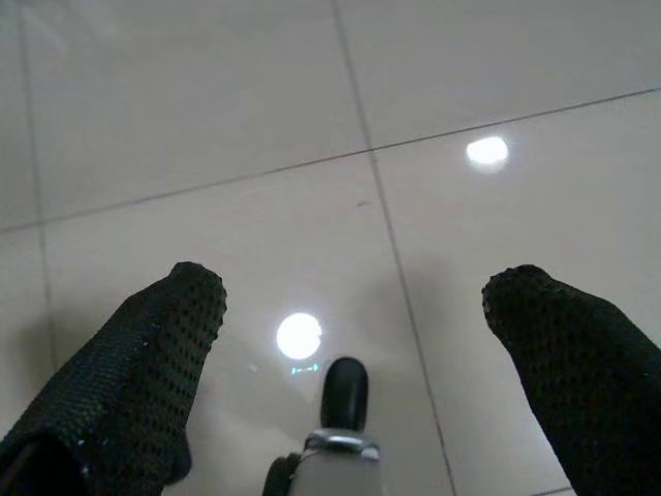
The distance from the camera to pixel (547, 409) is 81 mm.
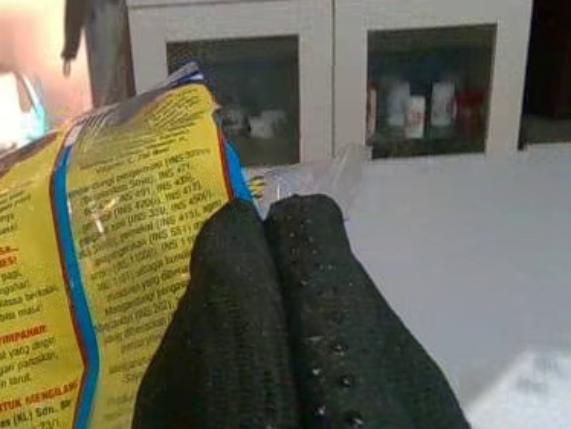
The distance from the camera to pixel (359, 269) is 82 mm.
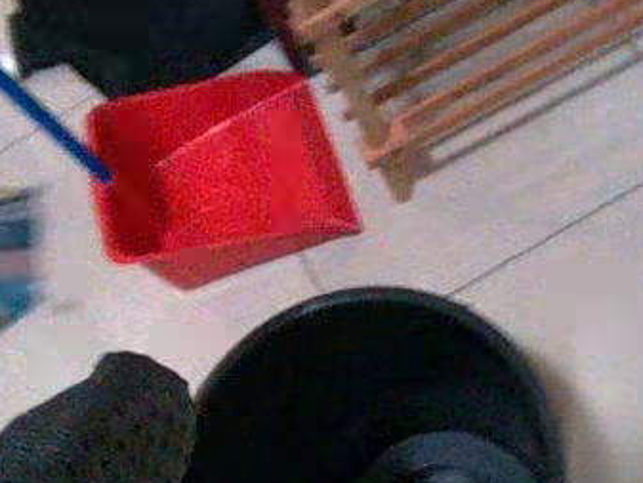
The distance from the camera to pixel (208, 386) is 523 mm.
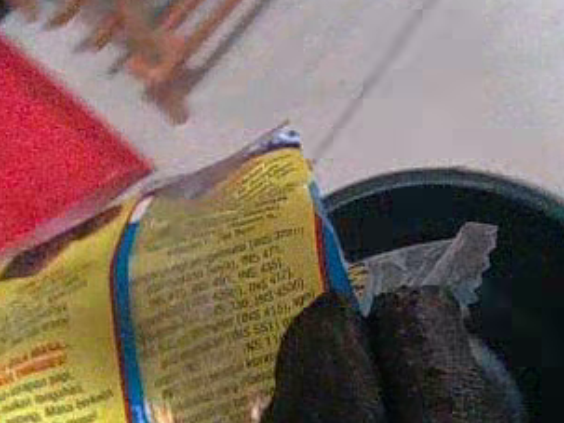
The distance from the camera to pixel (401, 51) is 734 mm.
